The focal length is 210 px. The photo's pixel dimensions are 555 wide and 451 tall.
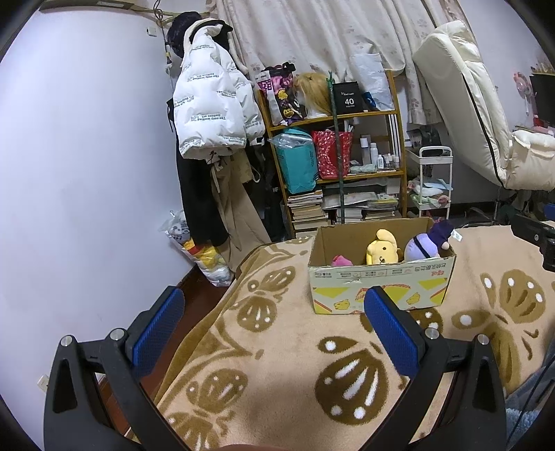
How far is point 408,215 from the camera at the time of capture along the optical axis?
3.792 feet

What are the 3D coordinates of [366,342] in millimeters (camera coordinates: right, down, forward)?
(145, 184, 279)

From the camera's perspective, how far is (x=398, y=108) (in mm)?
801

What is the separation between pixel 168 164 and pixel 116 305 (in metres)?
0.81

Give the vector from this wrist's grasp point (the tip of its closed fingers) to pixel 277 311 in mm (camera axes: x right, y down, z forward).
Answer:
(7, 137, 277)

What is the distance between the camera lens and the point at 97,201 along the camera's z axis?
0.71m

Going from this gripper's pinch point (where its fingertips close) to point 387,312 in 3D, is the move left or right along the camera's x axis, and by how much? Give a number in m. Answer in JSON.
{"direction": "right", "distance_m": 0.050}

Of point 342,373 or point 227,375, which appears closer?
point 342,373

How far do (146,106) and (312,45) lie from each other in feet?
3.36

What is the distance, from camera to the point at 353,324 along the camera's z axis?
32.1 cm

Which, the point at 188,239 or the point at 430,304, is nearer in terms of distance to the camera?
the point at 430,304

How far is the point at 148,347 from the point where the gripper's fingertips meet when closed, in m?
0.08

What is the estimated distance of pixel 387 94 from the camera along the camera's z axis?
807mm

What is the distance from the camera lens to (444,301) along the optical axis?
28.4 centimetres

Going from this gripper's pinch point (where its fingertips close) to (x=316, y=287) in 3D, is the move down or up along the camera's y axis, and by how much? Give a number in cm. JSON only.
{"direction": "down", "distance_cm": 6.3}

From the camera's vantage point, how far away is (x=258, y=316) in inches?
16.18

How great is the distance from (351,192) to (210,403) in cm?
114.0

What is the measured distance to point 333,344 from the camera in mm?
298

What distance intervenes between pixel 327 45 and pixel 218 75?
0.66 metres

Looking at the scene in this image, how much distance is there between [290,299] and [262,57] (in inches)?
50.95

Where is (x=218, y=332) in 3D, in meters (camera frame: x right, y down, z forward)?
(-0.113, 0.215, 0.386)

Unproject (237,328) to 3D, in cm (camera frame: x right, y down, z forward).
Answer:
(-7.4, 20.4, 39.2)

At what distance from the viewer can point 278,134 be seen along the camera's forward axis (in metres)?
1.03

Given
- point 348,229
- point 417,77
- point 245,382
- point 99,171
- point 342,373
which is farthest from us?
point 417,77

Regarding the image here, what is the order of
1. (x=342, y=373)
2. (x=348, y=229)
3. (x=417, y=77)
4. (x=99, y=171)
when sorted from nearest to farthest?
(x=342, y=373) → (x=348, y=229) → (x=99, y=171) → (x=417, y=77)

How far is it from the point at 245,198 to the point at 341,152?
547mm

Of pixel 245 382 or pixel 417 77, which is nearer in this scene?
pixel 245 382
